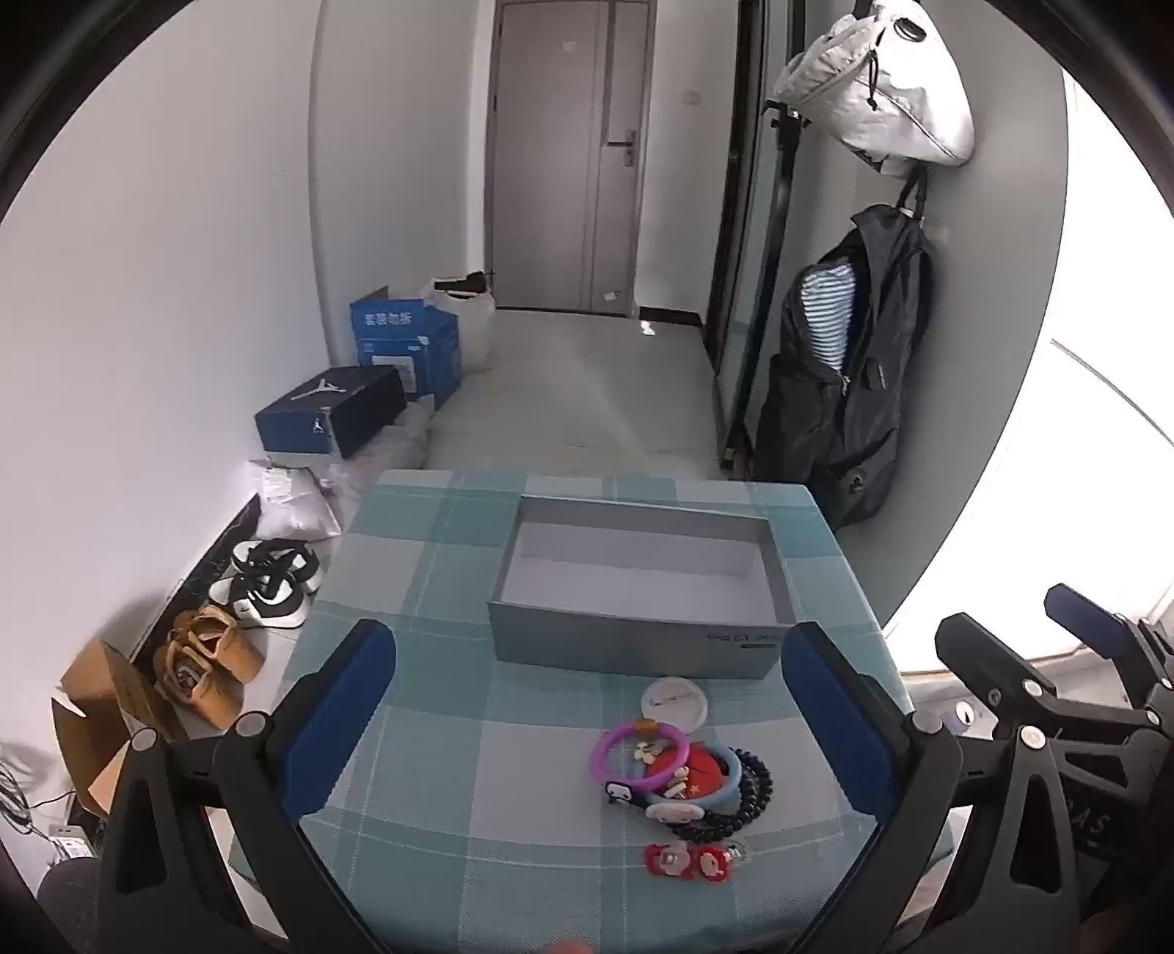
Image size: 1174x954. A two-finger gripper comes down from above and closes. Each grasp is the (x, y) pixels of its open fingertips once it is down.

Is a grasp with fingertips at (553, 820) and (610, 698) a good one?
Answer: No

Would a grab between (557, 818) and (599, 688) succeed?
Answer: No

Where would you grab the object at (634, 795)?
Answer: [[630, 833], [689, 721]]

